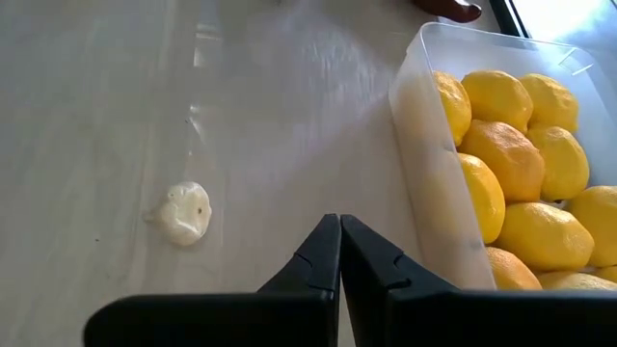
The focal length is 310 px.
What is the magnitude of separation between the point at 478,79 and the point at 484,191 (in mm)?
113

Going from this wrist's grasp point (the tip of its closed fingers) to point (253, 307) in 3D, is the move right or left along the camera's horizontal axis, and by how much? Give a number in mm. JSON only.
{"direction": "left", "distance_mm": 17}

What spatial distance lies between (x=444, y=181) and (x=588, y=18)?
1.529 ft

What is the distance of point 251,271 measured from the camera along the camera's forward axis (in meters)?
0.199

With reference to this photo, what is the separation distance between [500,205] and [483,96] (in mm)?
99

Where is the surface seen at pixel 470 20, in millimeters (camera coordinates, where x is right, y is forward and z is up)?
(177, 349, 174)

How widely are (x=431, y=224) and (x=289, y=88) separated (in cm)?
15.5

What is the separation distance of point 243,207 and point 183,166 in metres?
0.050

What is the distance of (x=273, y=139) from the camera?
0.240 m

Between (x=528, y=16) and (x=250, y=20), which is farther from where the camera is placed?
(x=528, y=16)

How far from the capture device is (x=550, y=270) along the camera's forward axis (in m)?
0.217

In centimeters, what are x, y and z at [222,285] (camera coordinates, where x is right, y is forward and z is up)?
(-5.7, 19.1, -6.8)

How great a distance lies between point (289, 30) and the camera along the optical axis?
0.951ft

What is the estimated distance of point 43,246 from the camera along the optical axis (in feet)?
0.571

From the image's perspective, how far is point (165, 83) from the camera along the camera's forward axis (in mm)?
234

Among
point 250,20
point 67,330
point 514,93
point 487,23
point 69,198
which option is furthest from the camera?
point 487,23

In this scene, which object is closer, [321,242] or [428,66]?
[321,242]

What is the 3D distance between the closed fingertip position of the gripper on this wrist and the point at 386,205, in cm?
14.2

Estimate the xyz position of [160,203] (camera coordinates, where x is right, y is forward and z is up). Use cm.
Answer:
(-8.7, 17.6, -1.7)

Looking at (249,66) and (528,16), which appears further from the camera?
(528,16)

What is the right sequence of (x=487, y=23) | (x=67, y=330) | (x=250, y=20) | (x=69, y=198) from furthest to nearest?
(x=487, y=23) > (x=250, y=20) > (x=69, y=198) > (x=67, y=330)

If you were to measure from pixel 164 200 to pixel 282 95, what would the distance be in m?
0.129

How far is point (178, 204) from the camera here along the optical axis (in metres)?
0.175

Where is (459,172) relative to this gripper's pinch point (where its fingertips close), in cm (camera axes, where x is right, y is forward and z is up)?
(7.8, 8.0, 2.0)

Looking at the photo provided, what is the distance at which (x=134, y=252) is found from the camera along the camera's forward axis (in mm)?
185

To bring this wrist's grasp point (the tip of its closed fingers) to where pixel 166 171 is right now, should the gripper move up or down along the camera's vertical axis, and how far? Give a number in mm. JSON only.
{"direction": "up", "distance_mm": 21}

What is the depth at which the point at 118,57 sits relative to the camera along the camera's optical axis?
23.2 centimetres
